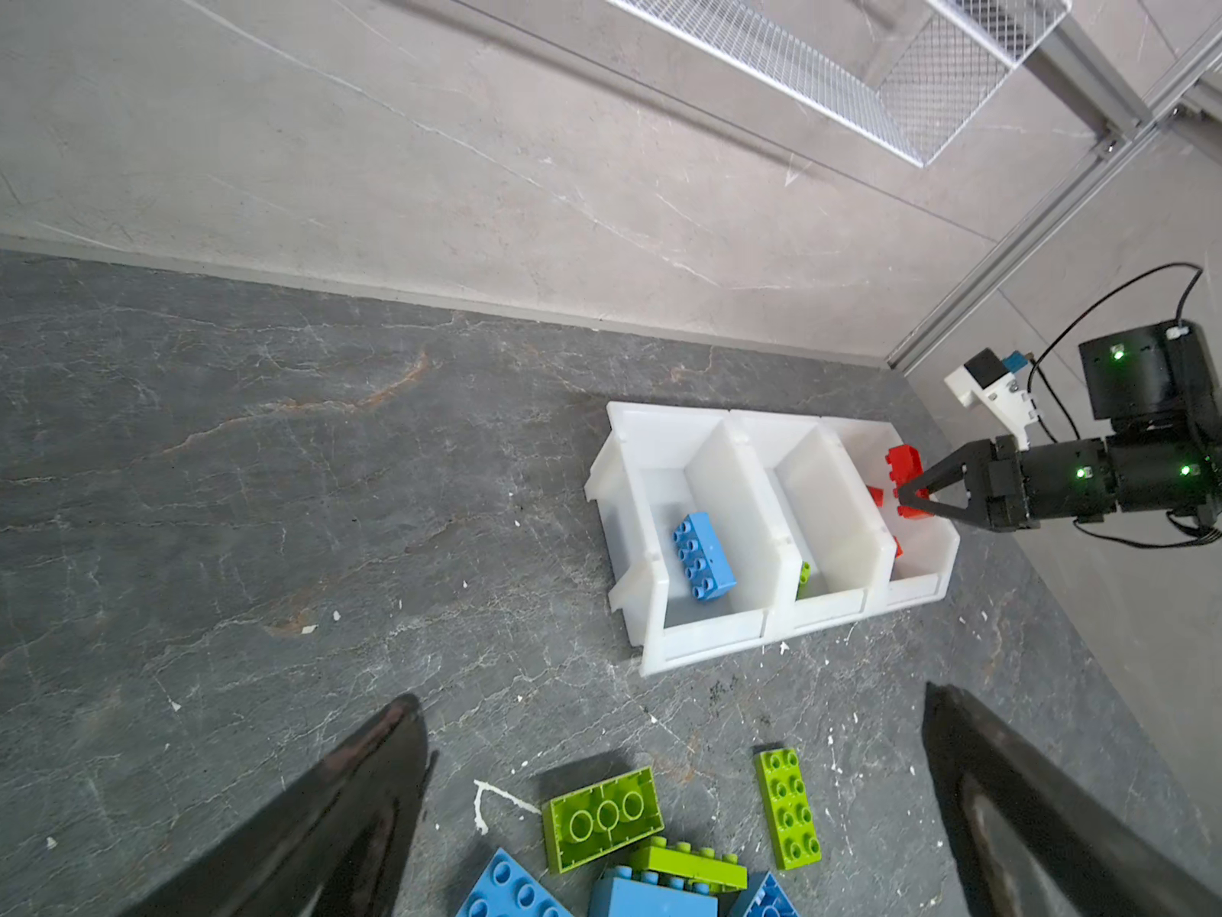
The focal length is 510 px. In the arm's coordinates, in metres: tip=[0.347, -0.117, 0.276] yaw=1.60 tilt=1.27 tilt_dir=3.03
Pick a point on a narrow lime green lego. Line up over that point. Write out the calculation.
Narrow lime green lego: at (605, 816)
Going straight down, the gripper lands at: (463, 891)
Offset right in the image ≈ 0.069 m
Offset up in the image ≈ 0.032 m
Image right, in the arm's axes = (cos(yaw), sin(yaw)) = (cos(1.60), sin(1.60)) = (-0.029, 1.000)
Image up, in the arm's axes = (-sin(yaw), cos(yaw)) = (-1.000, -0.029)
Move = offset right · image right + offset up · image up = 0.069 · (-0.029, 1.000) + 0.032 · (-1.000, -0.029) = (-0.034, 0.068) m
New position = tip + move = (0.347, -0.117) + (-0.034, 0.068) = (0.313, -0.049) m
Length of the move = √((-0.034)² + 0.068²) = 0.076 m
Lined up to begin with (within 0.02 m)? 0.076 ≥ 0.02, so no
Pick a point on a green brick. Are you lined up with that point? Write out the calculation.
Green brick: at (656, 857)
Going straight down, the gripper lands at: (463, 891)
Offset right in the image ≈ 0.094 m
Offset up in the image ≈ 0.013 m
Image right, in the arm's axes = (cos(yaw), sin(yaw)) = (cos(1.60), sin(1.60)) = (-0.029, 1.000)
Image up, in the arm's axes = (-sin(yaw), cos(yaw)) = (-1.000, -0.029)
Move = offset right · image right + offset up · image up = 0.094 · (-0.029, 1.000) + 0.013 · (-1.000, -0.029) = (-0.016, 0.094) m
New position = tip + move = (0.347, -0.117) + (-0.016, 0.094) = (0.331, -0.023) m
Length of the move = √((-0.016)² + 0.094²) = 0.095 m
Lined up (within 0.02 m)? 0.095 ≥ 0.02, so no
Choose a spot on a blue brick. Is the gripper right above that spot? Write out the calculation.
Blue brick: at (702, 555)
Going straight down, the gripper lands at: (463, 891)
Offset right in the image ≈ 0.128 m
Offset up in the image ≈ 0.199 m
Image right, in the arm's axes = (cos(yaw), sin(yaw)) = (cos(1.60), sin(1.60)) = (-0.029, 1.000)
Image up, in the arm's axes = (-sin(yaw), cos(yaw)) = (-1.000, -0.029)
Move = offset right · image right + offset up · image up = 0.128 · (-0.029, 1.000) + 0.199 · (-1.000, -0.029) = (-0.203, 0.122) m
New position = tip + move = (0.347, -0.117) + (-0.203, 0.122) = (0.144, 0.005) m
Length of the move = √((-0.203)² + 0.122²) = 0.237 m
Lined up (within 0.02 m)? 0.237 ≥ 0.02, so no
